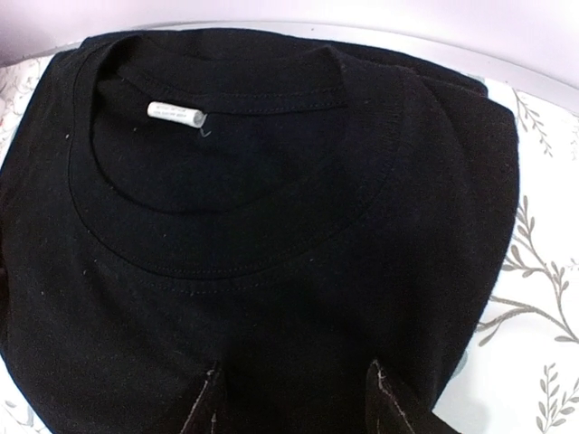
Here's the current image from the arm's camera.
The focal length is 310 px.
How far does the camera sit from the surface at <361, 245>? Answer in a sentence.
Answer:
Looking through the camera, the surface at <361, 245> is about 9.5 cm away.
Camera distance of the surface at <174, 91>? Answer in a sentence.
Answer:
The estimated depth of the surface at <174, 91> from the camera is 13.3 cm.
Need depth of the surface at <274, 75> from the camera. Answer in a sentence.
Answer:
Relative to the camera, the surface at <274, 75> sits at a depth of 11.9 cm.
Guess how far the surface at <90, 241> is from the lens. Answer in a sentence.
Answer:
The scene depth at the surface at <90, 241> is 11.9 cm.
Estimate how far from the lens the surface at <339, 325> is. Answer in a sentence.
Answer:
Along the camera's viewing axis, the surface at <339, 325> is 9.4 cm out.
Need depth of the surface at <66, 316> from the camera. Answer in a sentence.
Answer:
By my estimate, the surface at <66, 316> is 10.9 cm from the camera.
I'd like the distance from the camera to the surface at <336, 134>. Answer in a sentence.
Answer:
Relative to the camera, the surface at <336, 134> sits at a depth of 10.9 cm.
